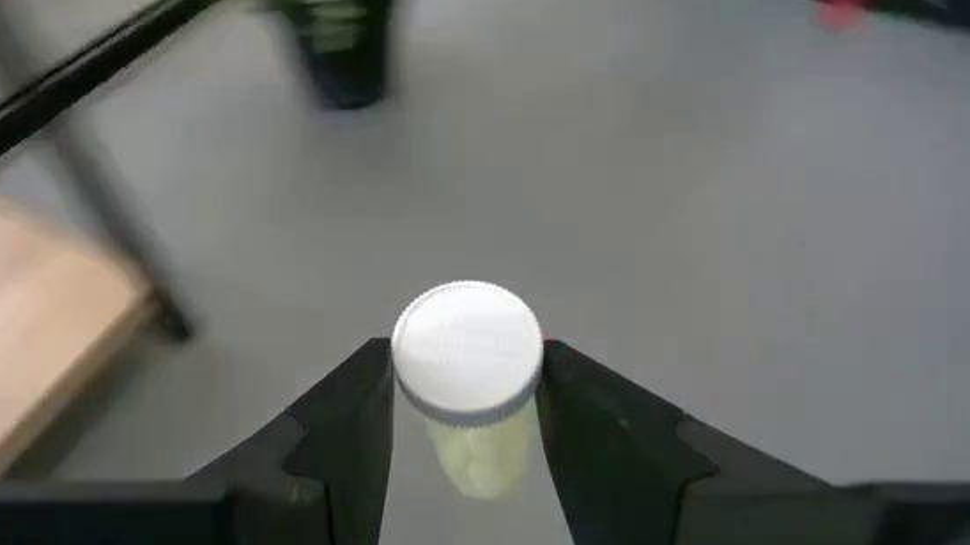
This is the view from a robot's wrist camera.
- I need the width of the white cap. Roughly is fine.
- Around 25 millimetres
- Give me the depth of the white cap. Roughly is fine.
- Around 96 millimetres
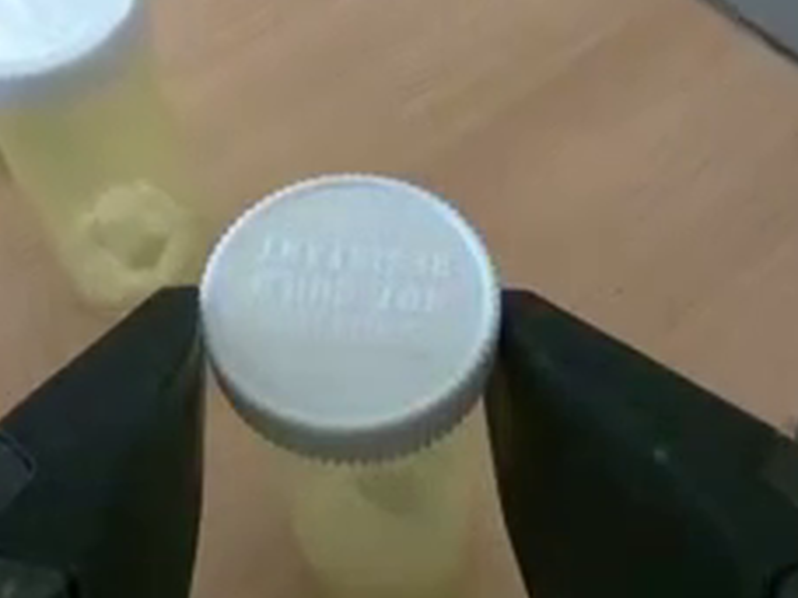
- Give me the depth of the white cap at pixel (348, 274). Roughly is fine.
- Around 98 millimetres
